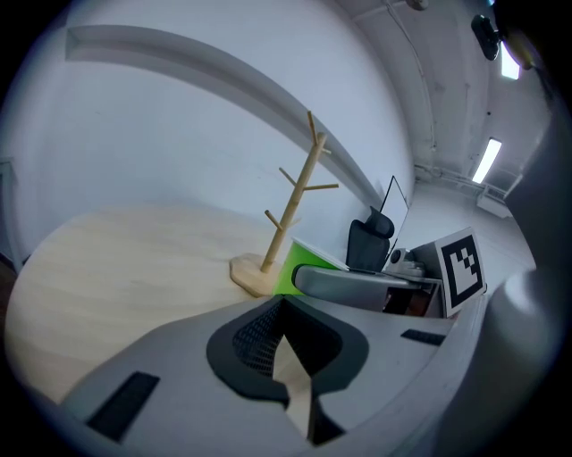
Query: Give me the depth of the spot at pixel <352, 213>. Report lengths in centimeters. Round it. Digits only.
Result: 155
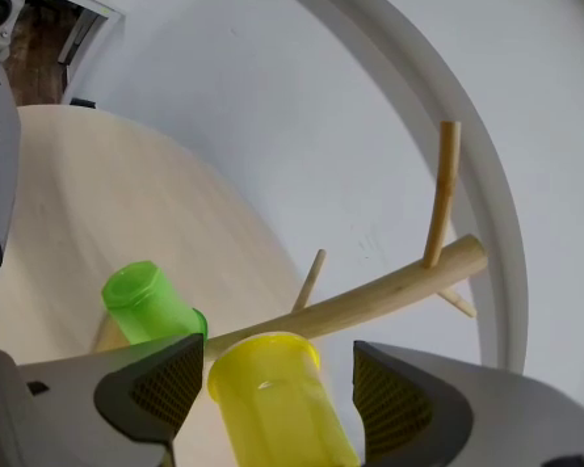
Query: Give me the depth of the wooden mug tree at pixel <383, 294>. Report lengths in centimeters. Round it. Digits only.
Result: 10
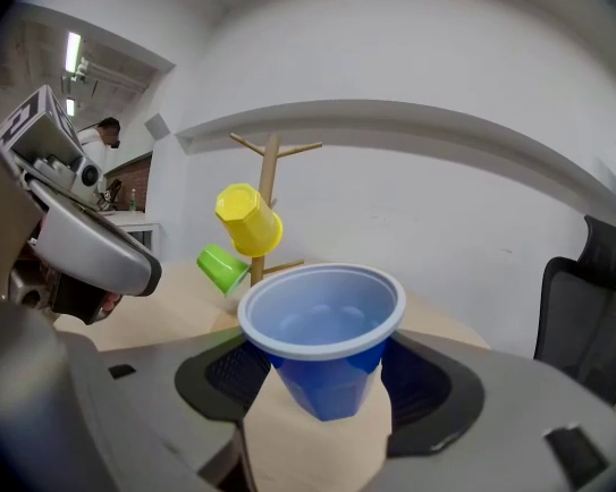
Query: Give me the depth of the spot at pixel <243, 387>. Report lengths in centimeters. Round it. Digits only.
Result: 7
